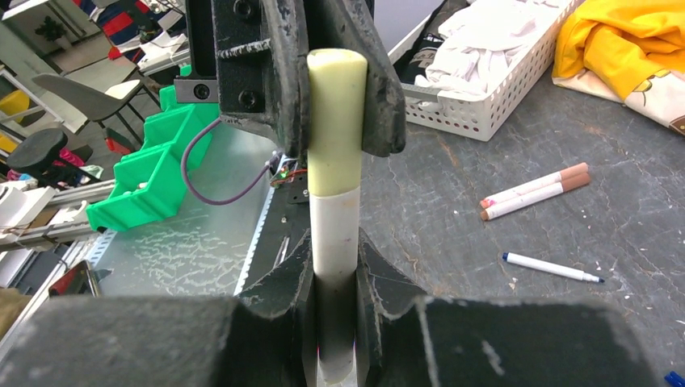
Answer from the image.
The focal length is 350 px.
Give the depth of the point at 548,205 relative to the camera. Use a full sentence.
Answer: In this image, the depth of the point at 548,205 is roughly 38.7 centimeters.
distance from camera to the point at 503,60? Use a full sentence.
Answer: Along the camera's viewing axis, the point at 503,60 is 45.7 centimeters out.
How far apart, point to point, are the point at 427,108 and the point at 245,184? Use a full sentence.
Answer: distance from the point at 427,108 to the point at 245,184 is roughly 33.7 centimeters
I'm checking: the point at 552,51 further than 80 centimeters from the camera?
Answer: No.
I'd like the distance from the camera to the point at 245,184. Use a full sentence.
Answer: From the viewpoint of this photo, the point at 245,184 is 62.2 centimeters away.
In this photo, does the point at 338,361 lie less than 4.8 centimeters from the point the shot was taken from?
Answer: No.
